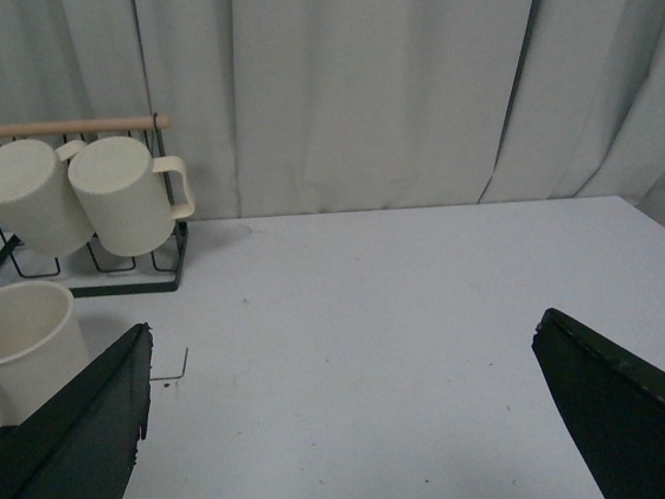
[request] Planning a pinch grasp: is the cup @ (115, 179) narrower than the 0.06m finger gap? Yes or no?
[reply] No.
